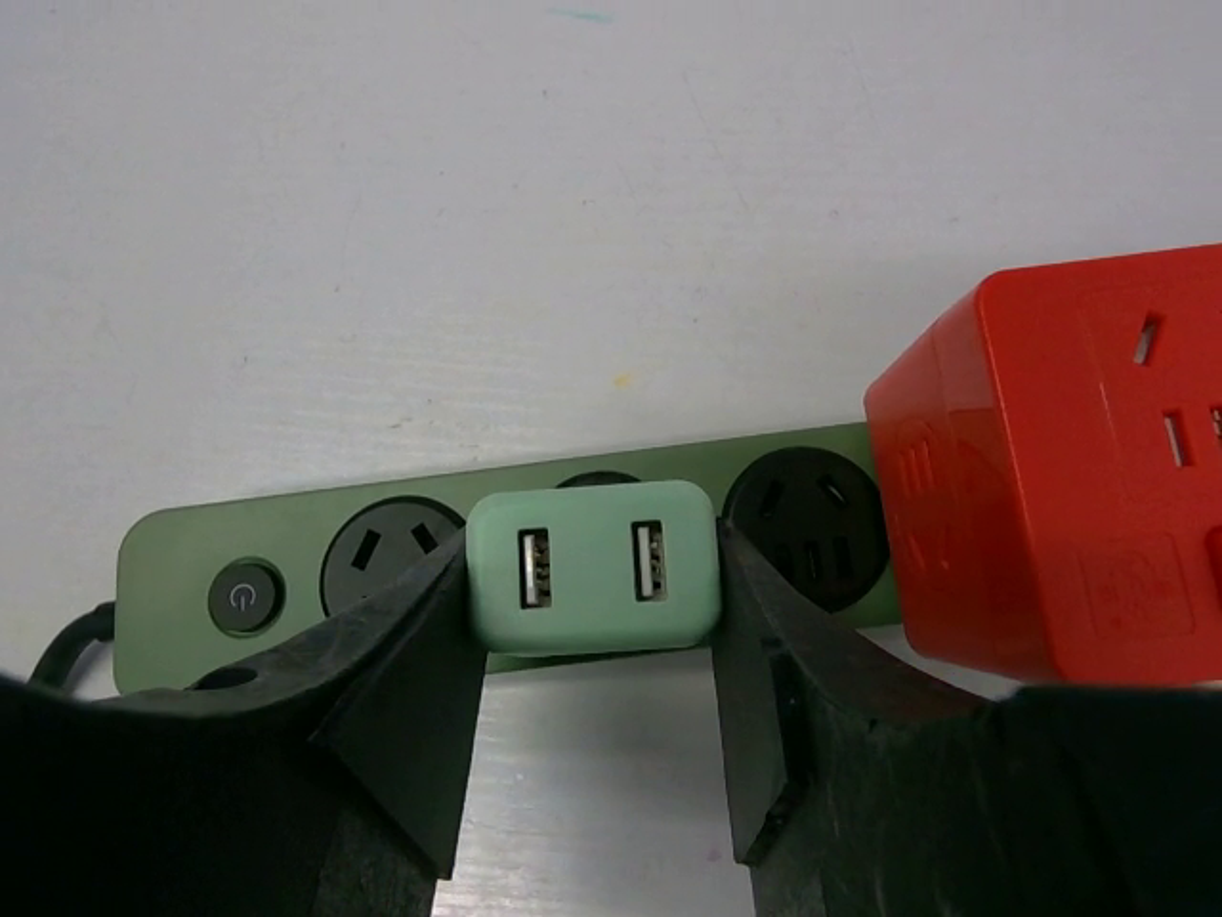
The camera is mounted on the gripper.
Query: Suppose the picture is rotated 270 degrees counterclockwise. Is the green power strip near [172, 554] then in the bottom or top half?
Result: top
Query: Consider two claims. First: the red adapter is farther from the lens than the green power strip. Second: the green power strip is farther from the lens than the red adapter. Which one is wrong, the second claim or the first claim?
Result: the first claim
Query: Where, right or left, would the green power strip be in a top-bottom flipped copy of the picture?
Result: left
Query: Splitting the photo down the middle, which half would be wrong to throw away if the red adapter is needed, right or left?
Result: right
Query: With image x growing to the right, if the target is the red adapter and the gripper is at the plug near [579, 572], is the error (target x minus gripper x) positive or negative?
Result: positive
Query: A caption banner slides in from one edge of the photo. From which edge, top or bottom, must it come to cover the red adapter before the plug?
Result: top
